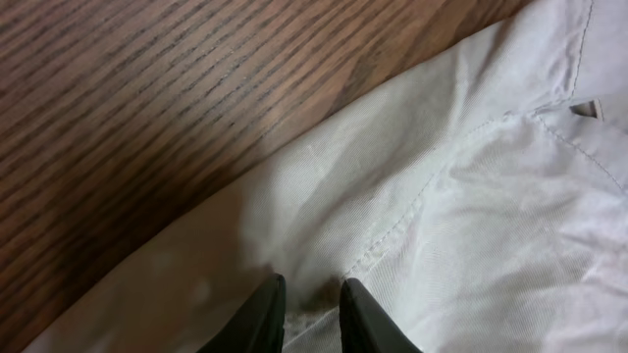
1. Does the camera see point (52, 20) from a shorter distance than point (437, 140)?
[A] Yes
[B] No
A
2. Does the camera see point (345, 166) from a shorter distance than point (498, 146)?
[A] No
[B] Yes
B
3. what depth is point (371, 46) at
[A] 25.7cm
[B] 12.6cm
B
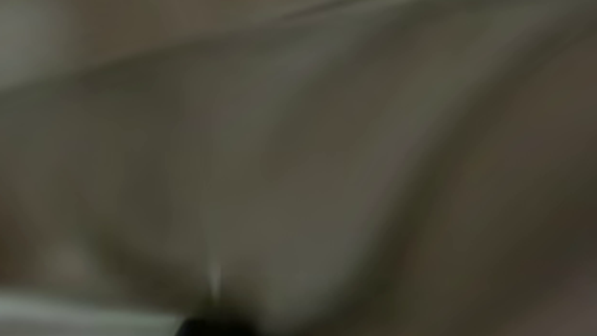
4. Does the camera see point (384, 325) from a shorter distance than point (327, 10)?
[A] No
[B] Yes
A
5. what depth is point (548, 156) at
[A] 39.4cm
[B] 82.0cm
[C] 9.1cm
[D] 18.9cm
C
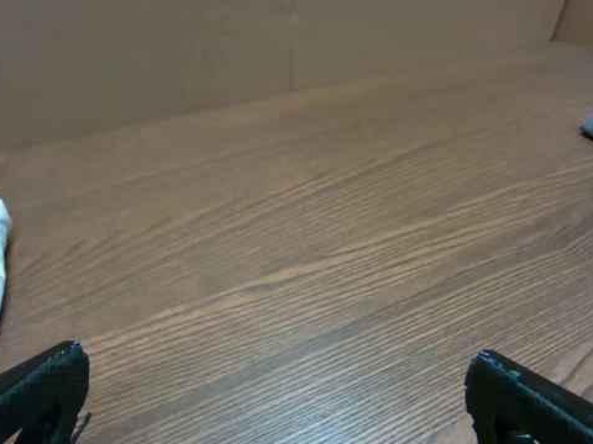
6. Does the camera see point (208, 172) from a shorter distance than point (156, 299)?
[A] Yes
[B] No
B
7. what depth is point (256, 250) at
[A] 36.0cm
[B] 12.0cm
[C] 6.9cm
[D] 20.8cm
A
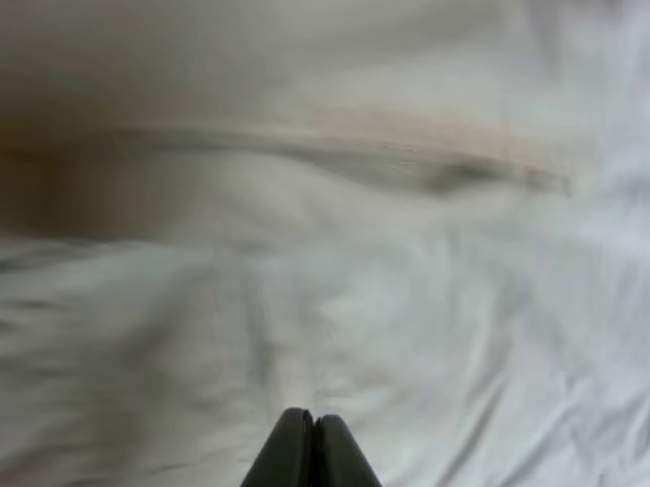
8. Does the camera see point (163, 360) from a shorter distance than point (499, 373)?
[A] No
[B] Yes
B
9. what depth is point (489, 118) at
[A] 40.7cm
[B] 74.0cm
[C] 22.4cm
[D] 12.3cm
C
